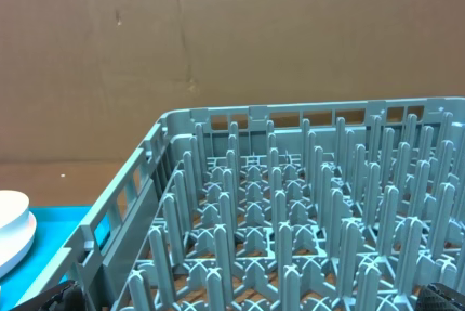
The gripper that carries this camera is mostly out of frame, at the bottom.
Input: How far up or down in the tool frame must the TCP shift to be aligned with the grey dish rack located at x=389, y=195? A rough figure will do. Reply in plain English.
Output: The TCP, moving up or down in gripper coordinates to center on the grey dish rack located at x=389, y=195, needs to go 8 centimetres down.
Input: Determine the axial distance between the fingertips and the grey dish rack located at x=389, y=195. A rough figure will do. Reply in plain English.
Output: The gripper's remaining advance to be level with the grey dish rack located at x=389, y=195 is 22 centimetres.
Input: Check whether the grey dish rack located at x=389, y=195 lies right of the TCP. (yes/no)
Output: yes
